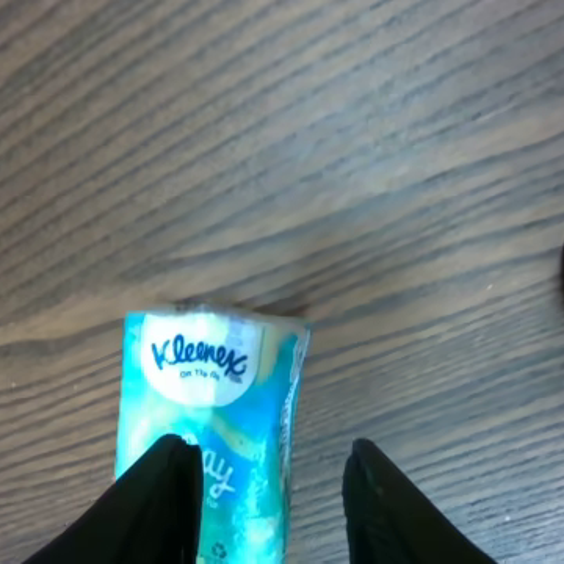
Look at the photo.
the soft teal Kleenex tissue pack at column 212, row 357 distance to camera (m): 0.135
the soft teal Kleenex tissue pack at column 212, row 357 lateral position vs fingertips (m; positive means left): 0.014
